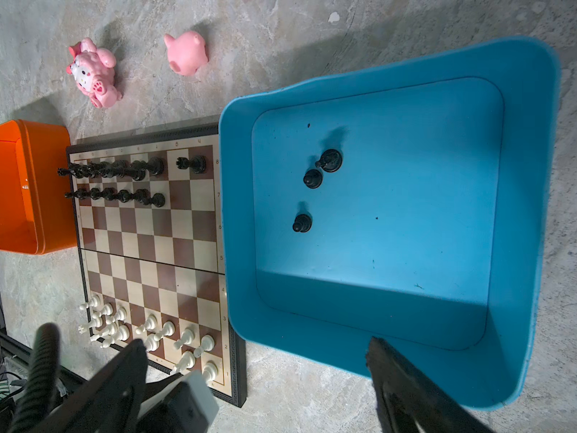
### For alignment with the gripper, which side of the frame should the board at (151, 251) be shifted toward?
Right

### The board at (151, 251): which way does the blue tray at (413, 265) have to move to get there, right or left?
Left

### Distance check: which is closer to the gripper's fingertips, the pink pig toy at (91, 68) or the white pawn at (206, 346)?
The white pawn

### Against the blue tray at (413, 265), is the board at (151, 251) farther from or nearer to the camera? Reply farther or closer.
Farther

